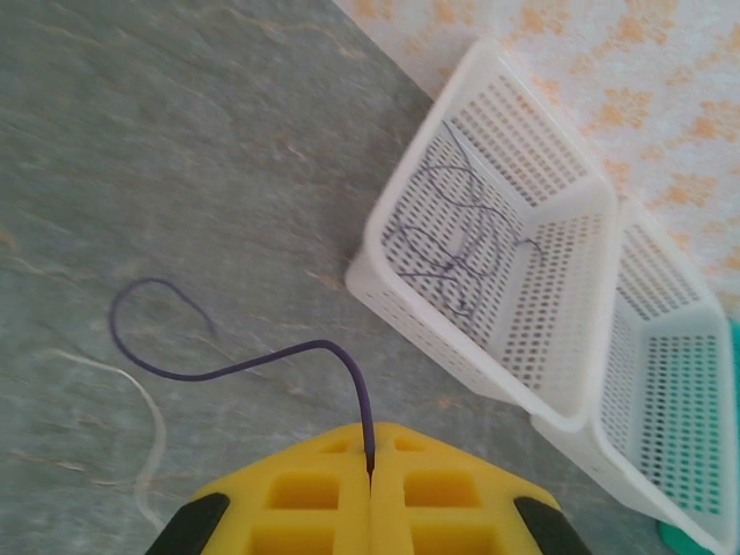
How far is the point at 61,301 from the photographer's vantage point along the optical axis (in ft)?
0.963

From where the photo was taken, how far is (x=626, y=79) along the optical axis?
0.481 meters

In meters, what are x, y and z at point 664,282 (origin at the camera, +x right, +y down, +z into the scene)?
(0.427, 0.006, 0.642)

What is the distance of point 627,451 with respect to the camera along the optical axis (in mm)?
583

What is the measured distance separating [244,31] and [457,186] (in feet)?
0.926

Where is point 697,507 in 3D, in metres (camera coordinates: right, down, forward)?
(0.378, 0.259, 0.511)

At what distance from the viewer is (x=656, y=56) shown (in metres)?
0.454

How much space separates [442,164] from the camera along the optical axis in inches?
21.26

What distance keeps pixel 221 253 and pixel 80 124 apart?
5.39 inches

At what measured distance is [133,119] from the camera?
0.355 meters

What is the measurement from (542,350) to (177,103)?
1.356 ft

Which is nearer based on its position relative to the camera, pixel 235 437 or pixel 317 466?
pixel 317 466

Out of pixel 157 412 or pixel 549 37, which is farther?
pixel 549 37

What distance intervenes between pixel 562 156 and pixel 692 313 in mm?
322

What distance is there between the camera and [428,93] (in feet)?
1.884

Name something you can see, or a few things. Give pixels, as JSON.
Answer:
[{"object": "purple wire", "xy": [246, 365]}, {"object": "white wire", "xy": [158, 433]}]

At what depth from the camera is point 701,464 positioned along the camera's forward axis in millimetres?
538

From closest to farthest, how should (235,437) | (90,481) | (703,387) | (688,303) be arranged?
(90,481) → (235,437) → (703,387) → (688,303)
